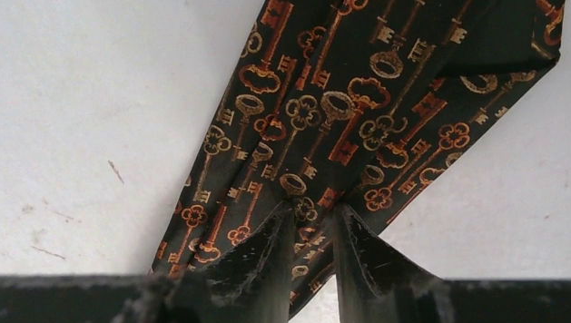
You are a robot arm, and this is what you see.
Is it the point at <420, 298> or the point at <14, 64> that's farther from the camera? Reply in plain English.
That would be the point at <14, 64>.

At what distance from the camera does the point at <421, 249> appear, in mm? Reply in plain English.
It's 158 mm away.

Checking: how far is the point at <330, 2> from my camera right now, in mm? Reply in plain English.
Estimated at 108 mm.

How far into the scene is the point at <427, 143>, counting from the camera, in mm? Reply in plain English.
126 mm from the camera.

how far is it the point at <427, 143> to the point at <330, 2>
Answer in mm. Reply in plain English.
About 54 mm, straight-line.

